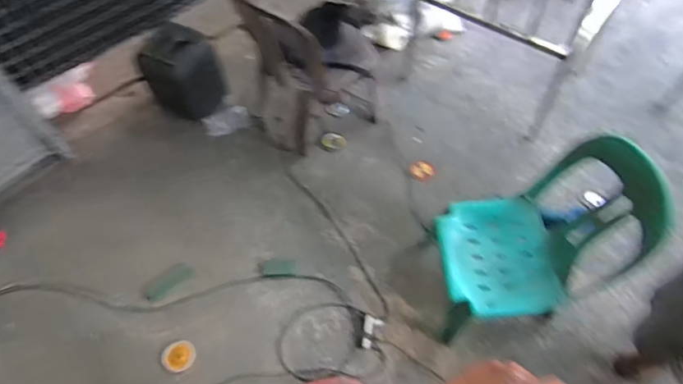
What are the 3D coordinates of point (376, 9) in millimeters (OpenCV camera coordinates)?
(176, -911, 2328)

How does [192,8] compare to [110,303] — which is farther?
[192,8]

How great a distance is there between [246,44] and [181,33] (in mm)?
315

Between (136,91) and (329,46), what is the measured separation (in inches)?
39.44

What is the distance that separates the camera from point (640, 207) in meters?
1.23

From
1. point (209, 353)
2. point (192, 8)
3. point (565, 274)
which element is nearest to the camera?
point (565, 274)

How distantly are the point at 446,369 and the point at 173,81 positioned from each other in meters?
1.57

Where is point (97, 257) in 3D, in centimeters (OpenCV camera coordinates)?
(-100.0, 26.8, 191.4)

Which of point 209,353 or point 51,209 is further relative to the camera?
point 51,209

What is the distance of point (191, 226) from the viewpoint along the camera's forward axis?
6.179 ft

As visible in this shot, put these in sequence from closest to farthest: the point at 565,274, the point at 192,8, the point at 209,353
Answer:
the point at 565,274 < the point at 209,353 < the point at 192,8

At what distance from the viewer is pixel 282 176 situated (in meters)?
1.93

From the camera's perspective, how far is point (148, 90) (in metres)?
2.21

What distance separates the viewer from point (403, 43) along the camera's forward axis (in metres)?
2.31

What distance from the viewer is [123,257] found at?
74.64 inches

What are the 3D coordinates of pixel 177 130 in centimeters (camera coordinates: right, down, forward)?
(-72.3, -27.3, 205.3)

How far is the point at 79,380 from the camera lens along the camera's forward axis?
1.57 meters

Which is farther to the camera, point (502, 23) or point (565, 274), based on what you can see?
point (502, 23)

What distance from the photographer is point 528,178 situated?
1.88m

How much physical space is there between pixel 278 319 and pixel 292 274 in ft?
0.56

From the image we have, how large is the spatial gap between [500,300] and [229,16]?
1.67m

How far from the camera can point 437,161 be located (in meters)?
2.02

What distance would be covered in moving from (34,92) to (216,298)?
1167 mm
